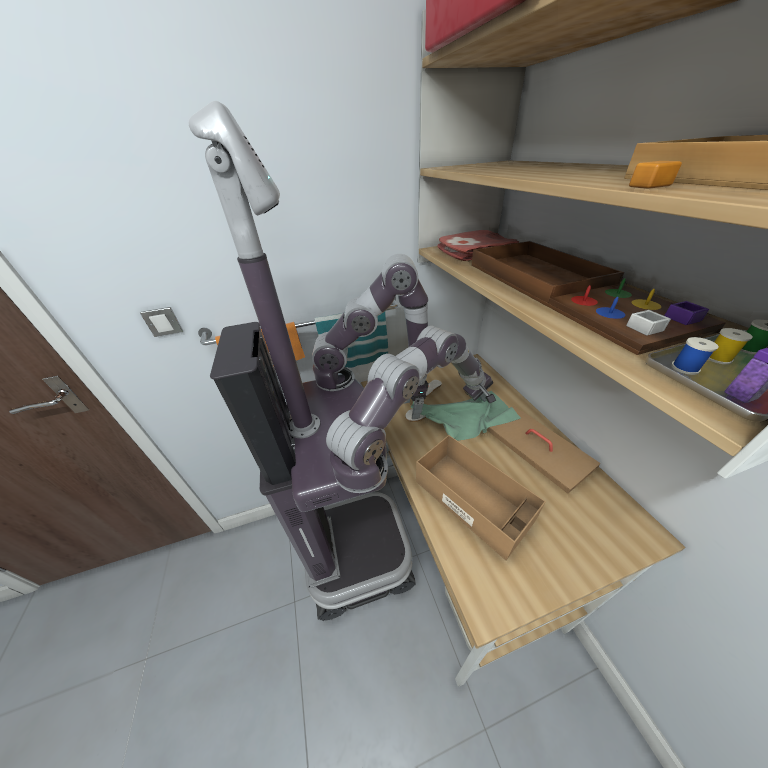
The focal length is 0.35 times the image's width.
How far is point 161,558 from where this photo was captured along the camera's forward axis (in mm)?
1539

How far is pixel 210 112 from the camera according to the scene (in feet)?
1.38

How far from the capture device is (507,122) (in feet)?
3.01

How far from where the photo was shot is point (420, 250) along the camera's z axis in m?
1.05

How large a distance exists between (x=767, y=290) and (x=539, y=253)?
0.47 metres

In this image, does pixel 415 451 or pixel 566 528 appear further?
pixel 415 451

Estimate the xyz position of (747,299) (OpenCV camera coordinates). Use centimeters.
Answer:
(65.8, -15.3, 54.4)

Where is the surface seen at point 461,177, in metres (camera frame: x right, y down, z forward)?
(0.189, -0.503, 0.732)

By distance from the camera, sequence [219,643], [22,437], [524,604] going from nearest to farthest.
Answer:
[524,604], [22,437], [219,643]

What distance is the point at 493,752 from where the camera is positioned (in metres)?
1.00

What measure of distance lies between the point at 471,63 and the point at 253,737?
7.157ft

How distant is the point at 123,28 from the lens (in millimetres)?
612

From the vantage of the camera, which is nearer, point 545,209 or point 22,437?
point 545,209

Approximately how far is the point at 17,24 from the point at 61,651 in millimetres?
2048

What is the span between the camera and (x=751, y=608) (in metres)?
0.65

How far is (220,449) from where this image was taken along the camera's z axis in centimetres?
131.9

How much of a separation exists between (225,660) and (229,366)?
1.35 metres

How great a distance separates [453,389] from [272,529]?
1.23m

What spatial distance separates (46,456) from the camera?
1.09 m

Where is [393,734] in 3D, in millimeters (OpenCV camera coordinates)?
(33, 1214, 1042)

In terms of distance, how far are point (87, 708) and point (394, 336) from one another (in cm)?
183.5

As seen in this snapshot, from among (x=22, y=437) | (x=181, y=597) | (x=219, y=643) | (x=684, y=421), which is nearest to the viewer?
(x=684, y=421)

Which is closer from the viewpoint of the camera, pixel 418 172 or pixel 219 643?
pixel 418 172
